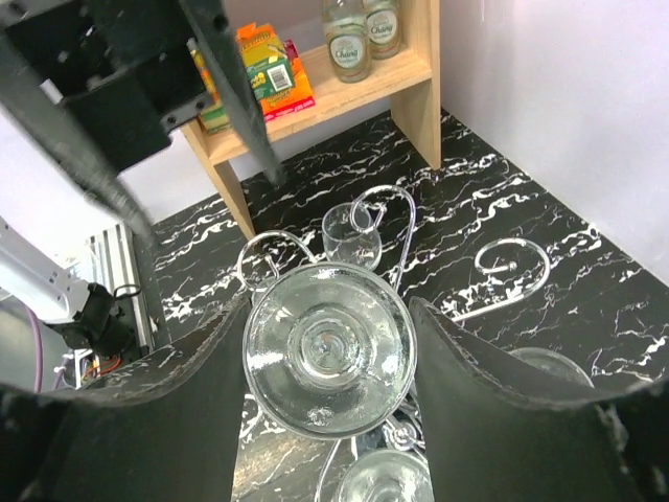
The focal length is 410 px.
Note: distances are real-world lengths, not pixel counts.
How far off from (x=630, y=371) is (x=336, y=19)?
2.054 feet

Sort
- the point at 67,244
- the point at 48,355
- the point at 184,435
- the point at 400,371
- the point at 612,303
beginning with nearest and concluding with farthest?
the point at 184,435 → the point at 400,371 → the point at 612,303 → the point at 48,355 → the point at 67,244

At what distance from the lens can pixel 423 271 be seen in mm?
679

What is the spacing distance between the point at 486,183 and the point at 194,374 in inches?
30.02

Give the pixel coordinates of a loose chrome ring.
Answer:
[506, 275]

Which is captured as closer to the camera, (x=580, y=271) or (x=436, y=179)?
(x=580, y=271)

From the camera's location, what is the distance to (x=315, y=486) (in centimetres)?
52.5

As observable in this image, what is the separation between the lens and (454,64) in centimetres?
78.8

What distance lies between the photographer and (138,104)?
8.83 inches

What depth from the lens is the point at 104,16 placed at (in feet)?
0.630

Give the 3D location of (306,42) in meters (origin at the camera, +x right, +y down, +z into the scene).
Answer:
(-0.061, -0.410, 0.783)

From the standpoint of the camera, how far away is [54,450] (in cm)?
4.5

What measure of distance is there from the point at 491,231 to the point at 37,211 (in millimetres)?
868

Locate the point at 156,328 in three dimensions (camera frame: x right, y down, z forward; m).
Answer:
(-0.323, 0.130, 0.722)

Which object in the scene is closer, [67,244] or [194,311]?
[194,311]

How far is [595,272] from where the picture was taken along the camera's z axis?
61.6 cm

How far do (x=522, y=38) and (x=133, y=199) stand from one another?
0.624 metres

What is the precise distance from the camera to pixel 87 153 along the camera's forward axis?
0.621 ft
